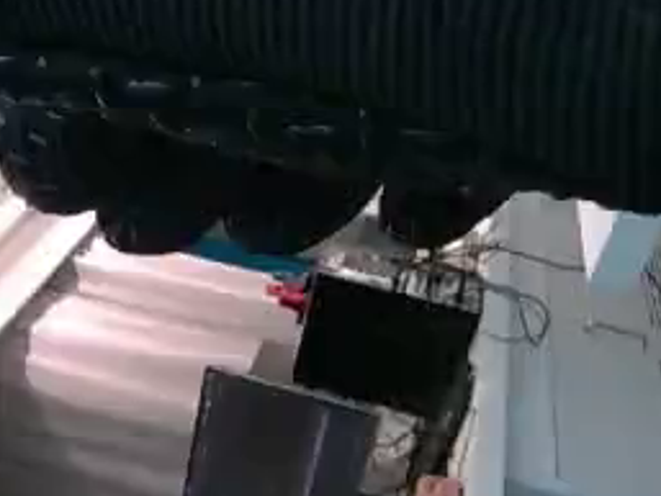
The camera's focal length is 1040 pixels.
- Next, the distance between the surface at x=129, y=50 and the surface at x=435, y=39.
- From the surface at x=129, y=50 to the surface at x=435, y=39 it is 2.0 cm.
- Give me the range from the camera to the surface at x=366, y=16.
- The z-distance from the camera to the surface at x=366, y=16 is 6.6 cm.
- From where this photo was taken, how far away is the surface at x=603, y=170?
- The surface at x=603, y=170 is at a depth of 6.7 cm.
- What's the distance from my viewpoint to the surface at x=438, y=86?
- The surface at x=438, y=86 appears at a camera distance of 6.7 cm.
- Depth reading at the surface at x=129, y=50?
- The z-distance from the camera to the surface at x=129, y=50 is 7.0 cm.
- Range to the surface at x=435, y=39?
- The surface at x=435, y=39 lies at roughly 6.6 cm from the camera.
